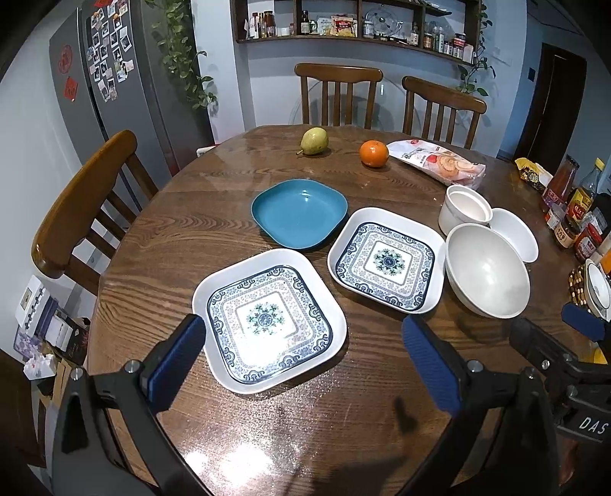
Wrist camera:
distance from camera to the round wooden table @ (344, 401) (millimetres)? 191 mm
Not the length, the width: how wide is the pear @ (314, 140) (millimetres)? 59 mm
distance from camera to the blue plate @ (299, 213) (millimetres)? 353 mm
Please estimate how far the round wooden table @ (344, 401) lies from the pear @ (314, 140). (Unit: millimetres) 451 mm
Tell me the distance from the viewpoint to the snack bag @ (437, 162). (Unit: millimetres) 399 mm
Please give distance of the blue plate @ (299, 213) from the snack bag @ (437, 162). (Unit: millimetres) 304 mm
